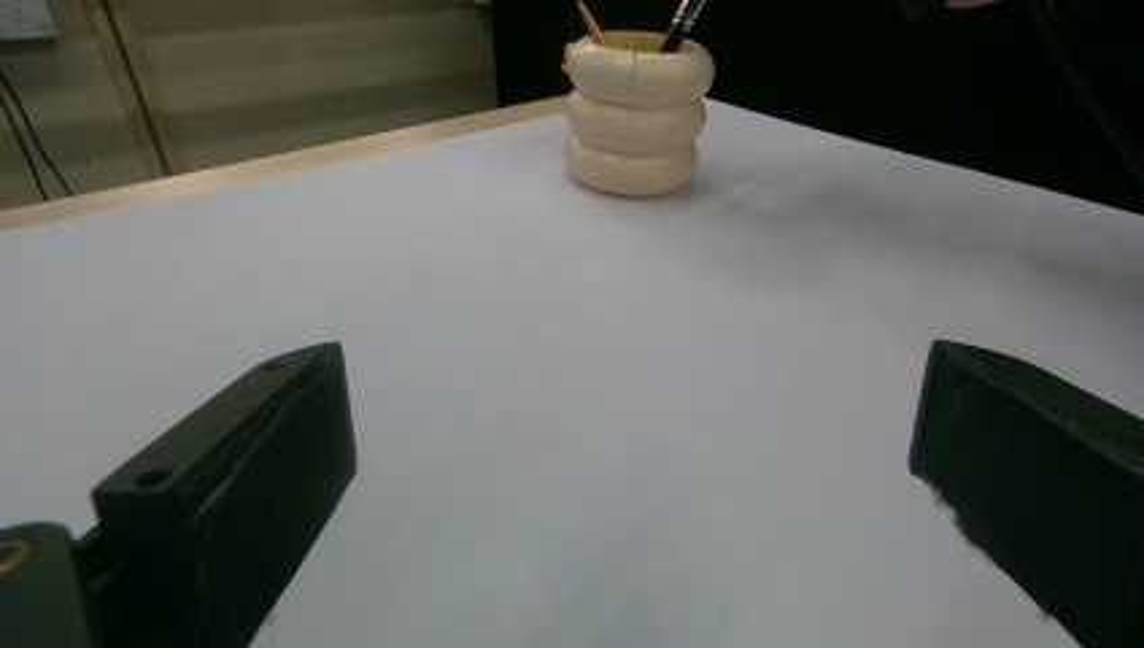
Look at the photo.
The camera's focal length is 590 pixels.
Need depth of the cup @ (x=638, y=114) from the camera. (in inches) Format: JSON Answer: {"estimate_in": 15.4}
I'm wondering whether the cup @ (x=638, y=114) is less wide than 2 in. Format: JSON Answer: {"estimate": false}
